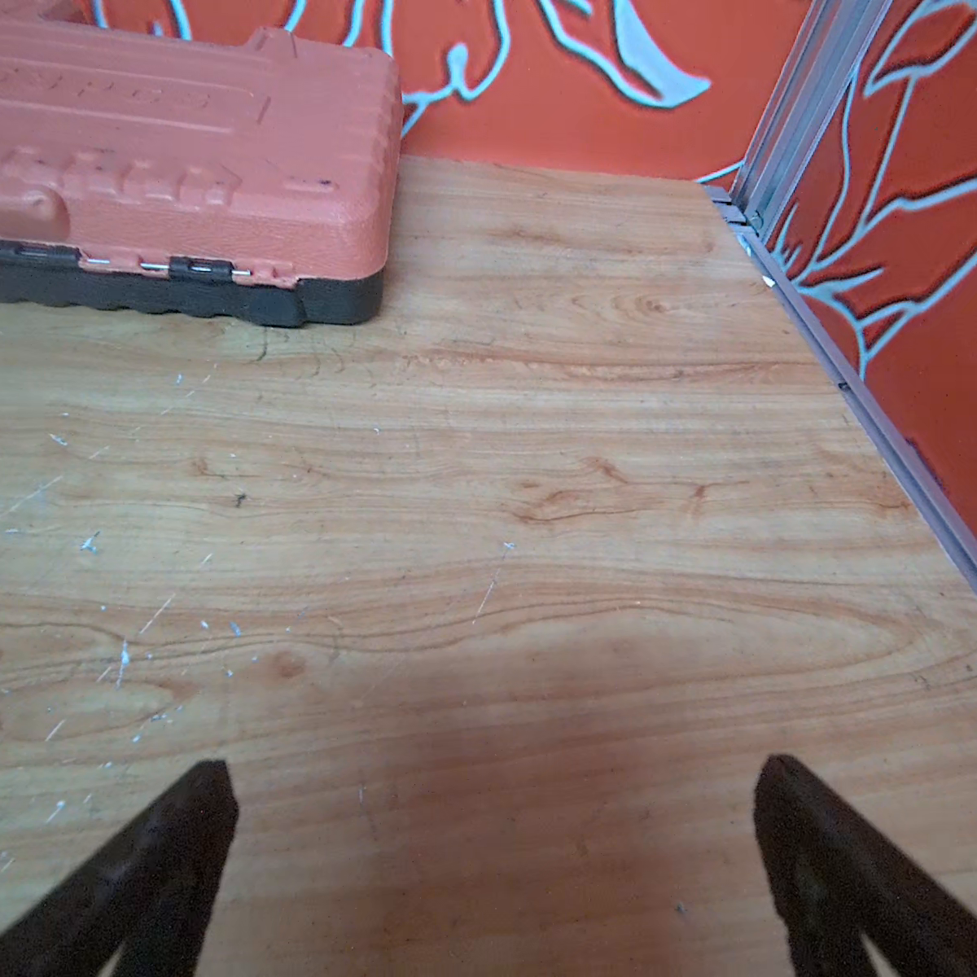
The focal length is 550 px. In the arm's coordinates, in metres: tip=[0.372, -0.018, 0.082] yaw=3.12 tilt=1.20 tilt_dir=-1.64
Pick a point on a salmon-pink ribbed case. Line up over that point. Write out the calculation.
Salmon-pink ribbed case: at (52, 151)
Where the gripper would land: (473, 863)
Gap right in the picture ≈ -0.175 m
Gap up in the picture ≈ 0.201 m
Picture right, in the arm's axes = (cos(yaw), sin(yaw)) = (cos(3.12), sin(3.12)) = (-1.000, 0.022)
Picture up, in the arm's axes = (-sin(yaw), cos(yaw)) = (-0.022, -1.000)
Move = gap right × picture right + gap up × picture up = -0.175 × (-1.000, 0.022) + 0.201 × (-0.022, -1.000) = (0.171, -0.205) m
Goal = tip + move = (0.372, -0.018) + (0.171, -0.205) = (0.543, -0.223) m
Length of the move = √(0.171² + (-0.205)²) = 0.267 m
Lined up already (within 0.02 m)? 0.267 ≥ 0.02, so no
